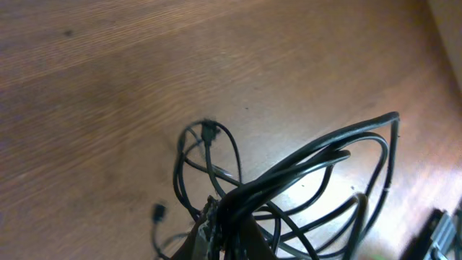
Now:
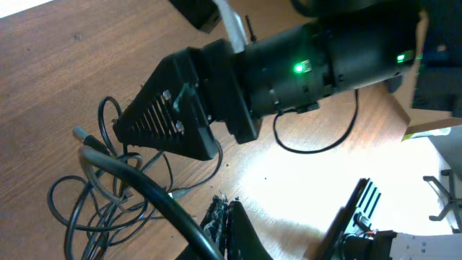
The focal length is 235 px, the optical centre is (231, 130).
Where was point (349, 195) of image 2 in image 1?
[422, 224]
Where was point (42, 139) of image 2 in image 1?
[142, 86]
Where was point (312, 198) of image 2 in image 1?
[390, 220]
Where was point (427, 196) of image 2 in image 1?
hidden
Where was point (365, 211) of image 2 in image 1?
[439, 247]
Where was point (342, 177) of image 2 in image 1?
[418, 203]
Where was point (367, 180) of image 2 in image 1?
[443, 212]
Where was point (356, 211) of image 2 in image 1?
[432, 246]
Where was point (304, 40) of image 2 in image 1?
moved
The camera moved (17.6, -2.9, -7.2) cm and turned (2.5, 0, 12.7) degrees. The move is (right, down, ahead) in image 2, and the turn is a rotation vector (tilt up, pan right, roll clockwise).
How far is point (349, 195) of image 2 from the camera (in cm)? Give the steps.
Same point in image 1: (422, 224)
Lens distortion: small
Corrected for the turn = (422, 224) rotated by (-2.5, 0, -12.7) degrees = (442, 191)
Disparity in x = 442 - 349 = 93 px
Pixels from centre = 442 - 231 = 211 px
Depth = (focal length * move right - pixels from centre * move ahead) / disparity = (235 * 17.6 - 211 * (-7.2)) / 93 = (4136 - (-1519.2)) / 93 = 5655.2 / 93 = 60.8 cm
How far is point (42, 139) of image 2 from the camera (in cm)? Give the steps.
Same point in image 1: (142, 86)
Lens distortion: small
Corrected for the turn = (142, 86) rotated by (-2.5, 0, -12.7) degrees = (136, 117)
Disparity in x = 136 - 42 = 94 px
Pixels from centre = 136 - 231 = -95 px
Depth = (focal length * move right - pixels from centre * move ahead) / disparity = (235 * 17.6 - (-95) * (-7.2)) / 94 = (4136 - 684) / 94 = 3452 / 94 = 36.7 cm
